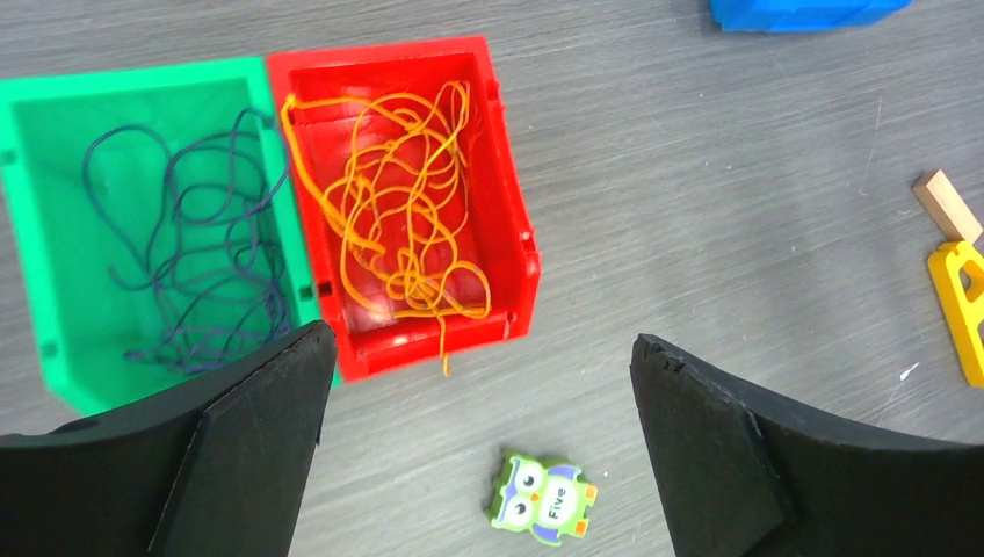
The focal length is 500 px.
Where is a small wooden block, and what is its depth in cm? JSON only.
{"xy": [941, 200], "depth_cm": 45.7}
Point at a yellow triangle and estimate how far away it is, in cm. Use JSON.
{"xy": [954, 258], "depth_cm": 45.3}
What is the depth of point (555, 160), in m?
0.38
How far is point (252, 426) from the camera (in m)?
0.10
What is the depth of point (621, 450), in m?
0.38
